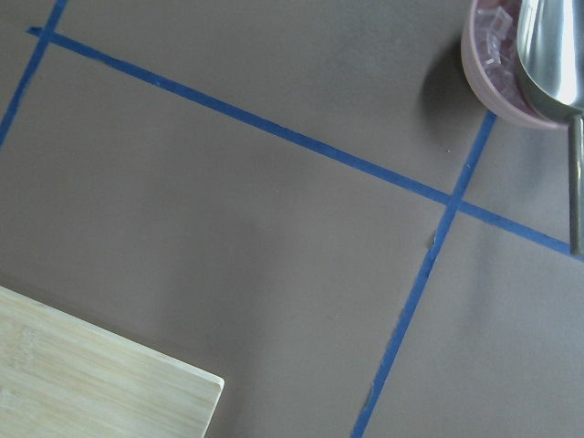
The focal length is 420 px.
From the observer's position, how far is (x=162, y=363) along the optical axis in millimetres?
368

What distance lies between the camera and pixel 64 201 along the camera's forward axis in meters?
0.382

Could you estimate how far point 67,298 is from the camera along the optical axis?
37.9cm

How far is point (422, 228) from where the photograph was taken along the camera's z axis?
15.02 inches

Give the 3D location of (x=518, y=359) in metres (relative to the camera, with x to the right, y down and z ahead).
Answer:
(0.203, 0.128, 0.379)

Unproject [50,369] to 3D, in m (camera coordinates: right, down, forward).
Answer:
(-0.210, 0.131, 0.364)

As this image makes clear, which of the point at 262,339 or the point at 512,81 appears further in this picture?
the point at 262,339

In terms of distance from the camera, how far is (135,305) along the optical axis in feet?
1.246

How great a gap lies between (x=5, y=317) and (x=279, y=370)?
243 millimetres

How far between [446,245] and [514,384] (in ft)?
0.458

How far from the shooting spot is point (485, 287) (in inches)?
14.99

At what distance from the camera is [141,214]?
1.252 feet

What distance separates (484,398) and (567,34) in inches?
12.07

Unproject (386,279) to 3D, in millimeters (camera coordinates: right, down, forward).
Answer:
(84, 56, 381)

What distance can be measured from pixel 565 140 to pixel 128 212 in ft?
1.320

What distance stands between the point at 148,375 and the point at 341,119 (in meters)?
0.283

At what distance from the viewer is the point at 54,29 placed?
1.262 feet

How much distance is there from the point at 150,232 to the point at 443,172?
0.271 m

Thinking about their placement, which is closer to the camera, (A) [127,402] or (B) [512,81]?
(B) [512,81]

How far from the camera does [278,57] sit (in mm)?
385
